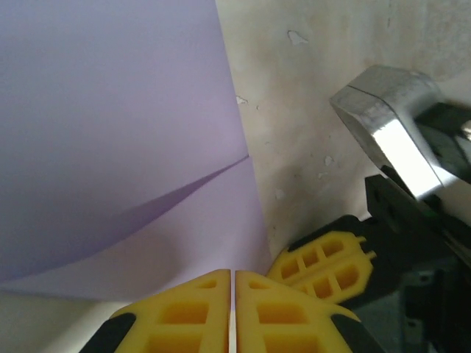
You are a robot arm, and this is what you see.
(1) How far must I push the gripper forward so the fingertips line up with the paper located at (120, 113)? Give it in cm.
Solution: 2.3 cm more.
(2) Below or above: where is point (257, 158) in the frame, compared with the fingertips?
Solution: In the frame, point (257, 158) is above the fingertips.
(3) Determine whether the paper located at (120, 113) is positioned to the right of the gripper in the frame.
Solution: no
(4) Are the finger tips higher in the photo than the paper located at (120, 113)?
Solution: No.
